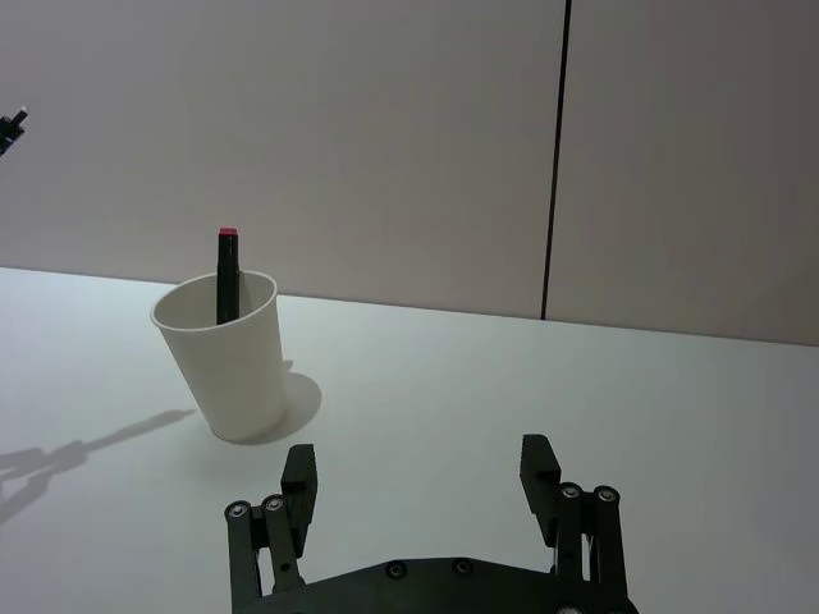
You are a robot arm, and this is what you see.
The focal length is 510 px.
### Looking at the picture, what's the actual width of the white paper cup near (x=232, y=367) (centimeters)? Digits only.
7.3

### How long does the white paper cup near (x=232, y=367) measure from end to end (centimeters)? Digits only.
13.2

